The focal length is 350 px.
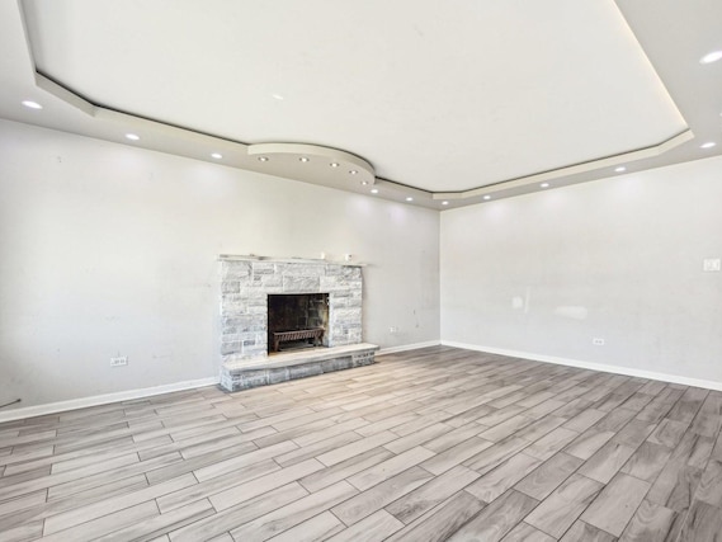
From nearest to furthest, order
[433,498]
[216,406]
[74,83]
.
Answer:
1. [433,498]
2. [74,83]
3. [216,406]

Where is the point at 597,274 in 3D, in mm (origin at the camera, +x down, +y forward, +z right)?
(54, 4969, 3368)

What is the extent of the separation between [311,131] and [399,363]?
11.3 ft

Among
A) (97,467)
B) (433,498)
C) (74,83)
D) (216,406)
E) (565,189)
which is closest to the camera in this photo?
(433,498)

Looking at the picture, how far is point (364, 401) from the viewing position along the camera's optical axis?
3.60 meters

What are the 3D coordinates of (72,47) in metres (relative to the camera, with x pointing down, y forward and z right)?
(-1.50, 2.38, -1.93)

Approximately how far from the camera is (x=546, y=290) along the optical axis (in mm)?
5497

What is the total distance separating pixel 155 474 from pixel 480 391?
3.13 metres

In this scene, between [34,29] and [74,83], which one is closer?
[34,29]

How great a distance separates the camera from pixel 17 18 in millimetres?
1973

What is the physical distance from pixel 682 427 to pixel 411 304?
13.2ft

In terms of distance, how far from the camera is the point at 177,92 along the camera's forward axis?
116 inches

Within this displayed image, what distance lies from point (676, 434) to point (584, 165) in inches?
128

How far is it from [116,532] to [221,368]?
2.53 meters

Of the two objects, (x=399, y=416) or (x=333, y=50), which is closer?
(x=333, y=50)

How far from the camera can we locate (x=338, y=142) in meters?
3.96

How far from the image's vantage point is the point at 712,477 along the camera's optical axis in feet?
7.16

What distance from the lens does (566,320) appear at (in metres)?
5.26

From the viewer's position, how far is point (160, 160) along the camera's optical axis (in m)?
3.96

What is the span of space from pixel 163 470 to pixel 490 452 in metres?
2.23

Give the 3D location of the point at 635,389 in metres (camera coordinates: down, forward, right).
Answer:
(1.36, 4.01, 3.16)

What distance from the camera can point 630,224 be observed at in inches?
184

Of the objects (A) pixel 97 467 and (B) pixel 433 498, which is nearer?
(B) pixel 433 498
